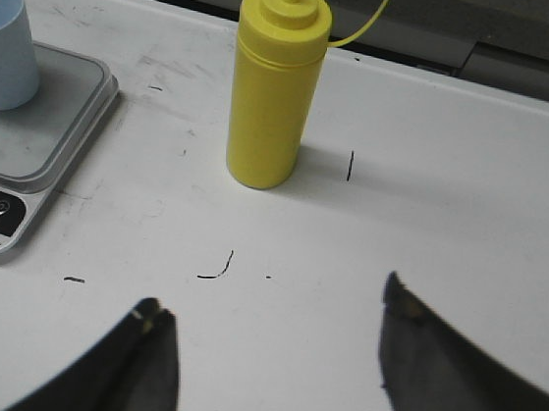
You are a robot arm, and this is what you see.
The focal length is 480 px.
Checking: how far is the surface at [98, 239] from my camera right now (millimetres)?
388
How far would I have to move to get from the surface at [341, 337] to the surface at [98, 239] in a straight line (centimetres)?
21
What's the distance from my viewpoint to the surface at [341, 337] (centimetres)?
38
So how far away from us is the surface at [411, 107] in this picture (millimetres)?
526
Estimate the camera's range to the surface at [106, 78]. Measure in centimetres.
43
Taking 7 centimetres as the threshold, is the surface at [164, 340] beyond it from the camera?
Yes
